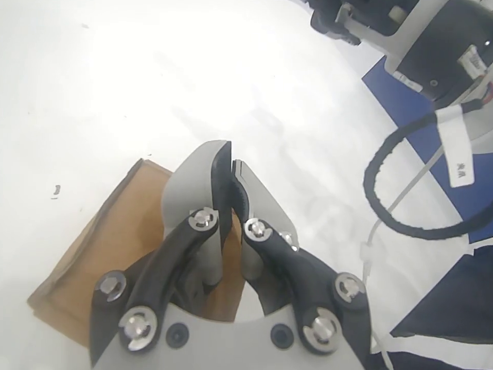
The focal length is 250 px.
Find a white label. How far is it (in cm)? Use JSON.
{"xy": [455, 140], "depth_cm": 10.9}
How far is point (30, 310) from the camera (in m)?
0.14
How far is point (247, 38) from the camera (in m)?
0.40
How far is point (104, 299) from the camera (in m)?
0.07
